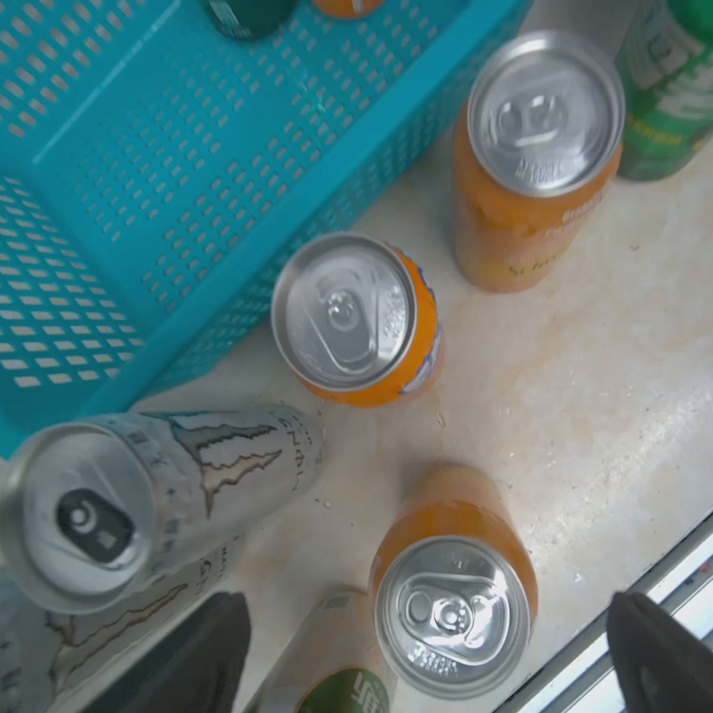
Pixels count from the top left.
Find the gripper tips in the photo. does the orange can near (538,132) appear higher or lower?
higher
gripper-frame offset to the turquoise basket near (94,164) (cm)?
left by 21.9, up by 8.5 and forward by 24.2
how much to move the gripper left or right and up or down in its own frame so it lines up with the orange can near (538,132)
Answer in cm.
right by 4.2 and up by 9.6
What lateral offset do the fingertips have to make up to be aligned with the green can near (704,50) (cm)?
right by 11.0
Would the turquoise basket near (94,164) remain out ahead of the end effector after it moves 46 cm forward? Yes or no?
no
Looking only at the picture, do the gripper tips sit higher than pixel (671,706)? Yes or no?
yes
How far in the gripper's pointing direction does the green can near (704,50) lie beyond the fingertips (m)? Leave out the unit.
0.125
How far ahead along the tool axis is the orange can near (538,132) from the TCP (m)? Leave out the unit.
0.094
